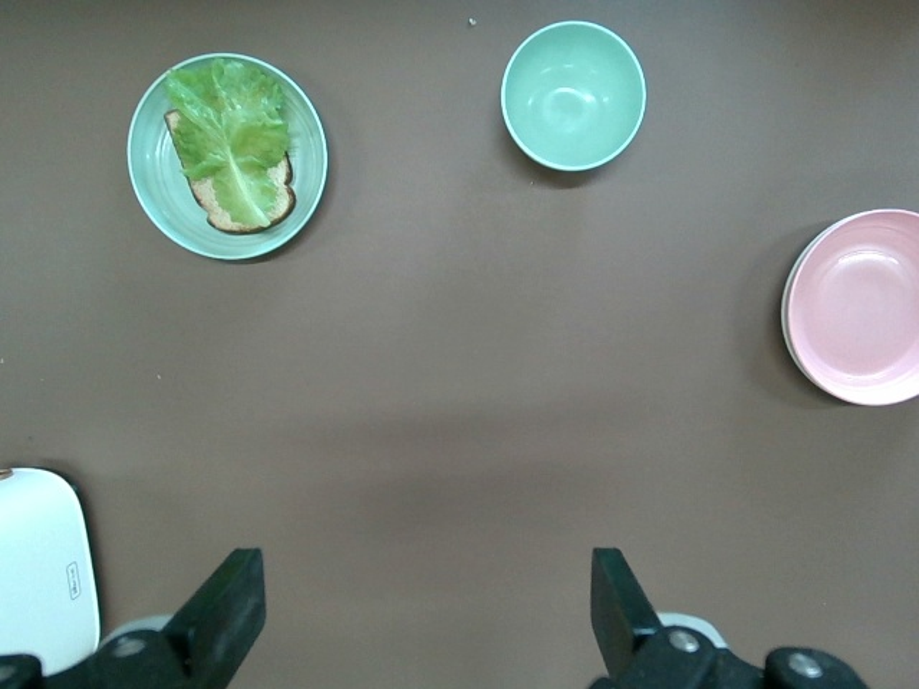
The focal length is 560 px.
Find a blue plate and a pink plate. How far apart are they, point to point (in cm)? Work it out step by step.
Blue plate: at (158, 180), depth ≈ 56.6 cm
Pink plate: at (850, 305), depth ≈ 57.1 cm
Gap across the image ≈ 72.5 cm
Depth gap = 57.1 - 56.6 = 0.5 cm
Straight-line distance = √(gap across the image² + depth gap²) = √(72.5² + 0.5²) = 72.5 cm
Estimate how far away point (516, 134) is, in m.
0.540
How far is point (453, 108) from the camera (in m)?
0.564
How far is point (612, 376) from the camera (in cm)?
59.0
